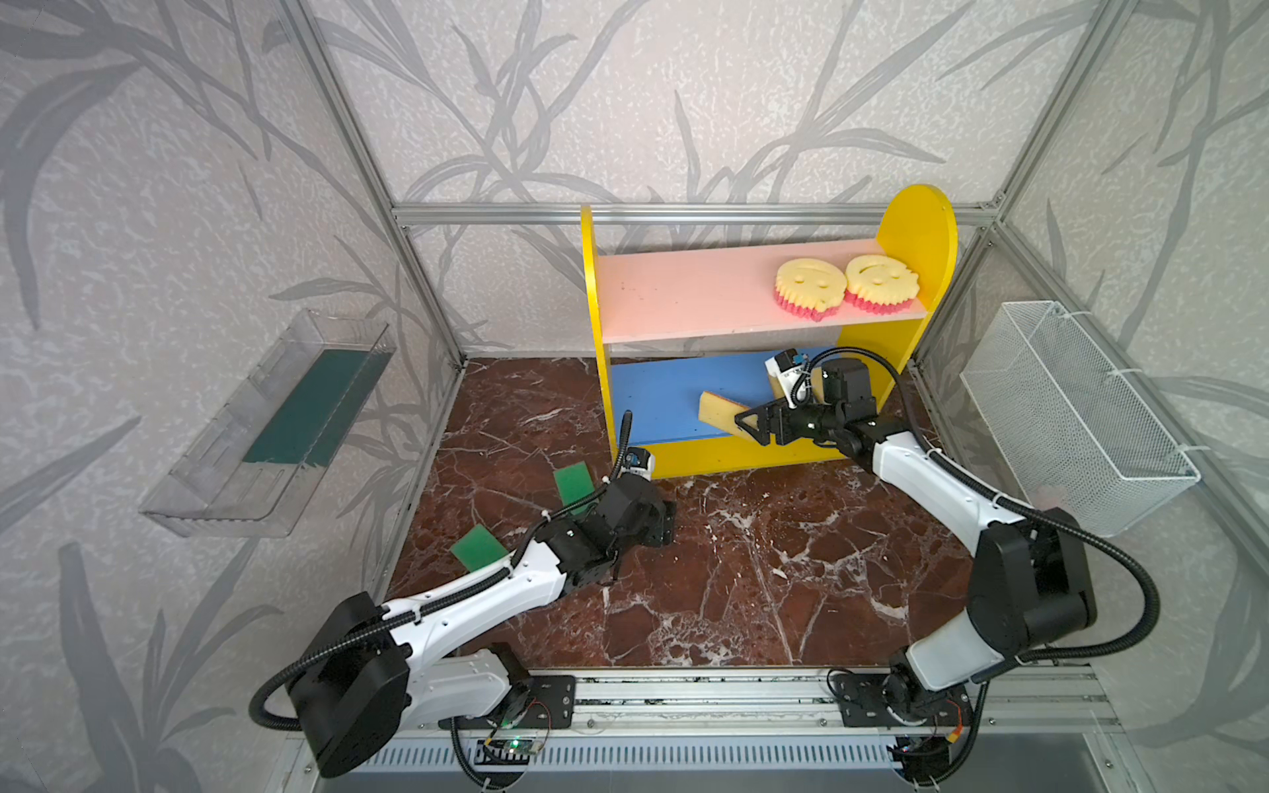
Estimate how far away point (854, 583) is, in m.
0.88
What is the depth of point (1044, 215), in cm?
88.1
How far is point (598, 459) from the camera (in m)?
1.04
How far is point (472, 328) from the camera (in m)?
1.21
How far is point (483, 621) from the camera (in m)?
0.49
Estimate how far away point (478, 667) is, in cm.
60.5
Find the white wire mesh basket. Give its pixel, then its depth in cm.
(1086, 448), 64.3 cm
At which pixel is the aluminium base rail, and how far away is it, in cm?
(783, 712), 74.5 cm
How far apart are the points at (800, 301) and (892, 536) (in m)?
0.53
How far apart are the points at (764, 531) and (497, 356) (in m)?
0.79
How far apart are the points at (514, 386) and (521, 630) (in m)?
0.57
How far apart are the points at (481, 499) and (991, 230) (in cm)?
116.3
